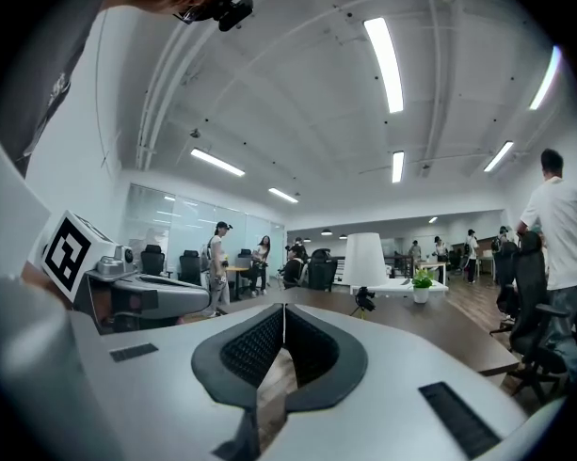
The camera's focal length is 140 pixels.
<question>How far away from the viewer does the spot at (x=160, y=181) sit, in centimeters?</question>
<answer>250.1</answer>
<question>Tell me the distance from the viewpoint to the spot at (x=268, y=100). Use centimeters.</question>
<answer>199.0</answer>
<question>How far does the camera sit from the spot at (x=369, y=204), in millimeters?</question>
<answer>4258</answer>
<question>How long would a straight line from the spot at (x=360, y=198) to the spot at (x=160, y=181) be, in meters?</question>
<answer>5.647</answer>
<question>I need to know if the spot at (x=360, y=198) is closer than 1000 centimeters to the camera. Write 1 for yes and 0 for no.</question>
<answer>1</answer>
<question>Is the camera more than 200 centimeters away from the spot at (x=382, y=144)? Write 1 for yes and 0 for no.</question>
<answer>1</answer>
